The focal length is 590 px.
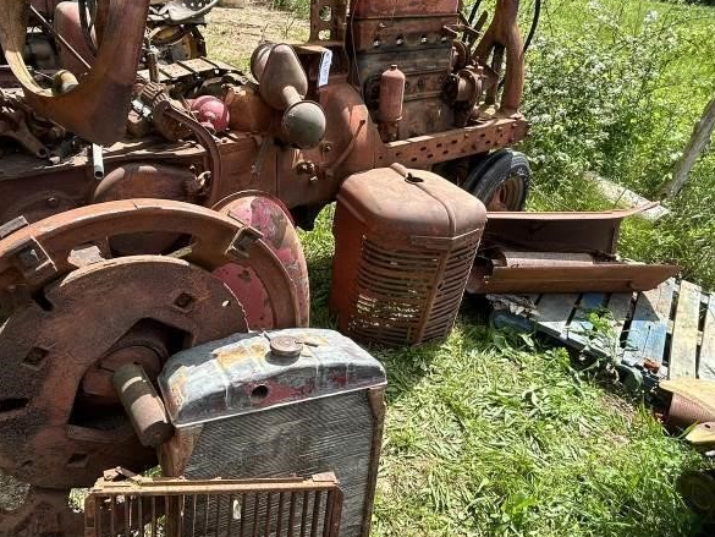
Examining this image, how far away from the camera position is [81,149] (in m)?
2.76

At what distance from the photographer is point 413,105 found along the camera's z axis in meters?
4.31

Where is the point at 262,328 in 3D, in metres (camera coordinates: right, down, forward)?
(-0.40, 0.25, 2.42)

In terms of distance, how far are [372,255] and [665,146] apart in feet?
15.0

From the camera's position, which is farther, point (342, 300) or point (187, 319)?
point (342, 300)

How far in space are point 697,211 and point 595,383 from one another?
8.39 ft

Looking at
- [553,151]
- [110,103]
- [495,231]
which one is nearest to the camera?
[110,103]

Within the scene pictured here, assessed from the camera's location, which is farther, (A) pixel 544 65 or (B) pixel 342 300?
(A) pixel 544 65

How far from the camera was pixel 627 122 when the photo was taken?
21.3ft

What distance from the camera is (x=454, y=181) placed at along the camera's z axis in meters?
5.03

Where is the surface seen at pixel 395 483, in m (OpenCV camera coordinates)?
(0.18, 1.08, 2.99)

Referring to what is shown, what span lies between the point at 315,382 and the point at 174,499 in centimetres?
53

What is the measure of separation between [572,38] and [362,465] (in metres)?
6.50

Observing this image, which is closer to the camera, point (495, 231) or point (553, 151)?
point (495, 231)

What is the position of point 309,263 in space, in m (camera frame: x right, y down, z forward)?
(-0.39, -0.04, 4.60)

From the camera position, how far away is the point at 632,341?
4.00 m

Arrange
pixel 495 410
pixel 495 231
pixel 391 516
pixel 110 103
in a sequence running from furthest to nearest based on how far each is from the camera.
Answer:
pixel 495 231 > pixel 495 410 > pixel 391 516 > pixel 110 103

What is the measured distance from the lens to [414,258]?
131 inches

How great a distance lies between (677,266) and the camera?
4467 mm

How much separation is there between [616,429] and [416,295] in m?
1.39

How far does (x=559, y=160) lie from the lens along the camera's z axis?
5974 millimetres

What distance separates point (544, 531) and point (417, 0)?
3.29 metres

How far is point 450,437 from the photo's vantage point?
330 cm
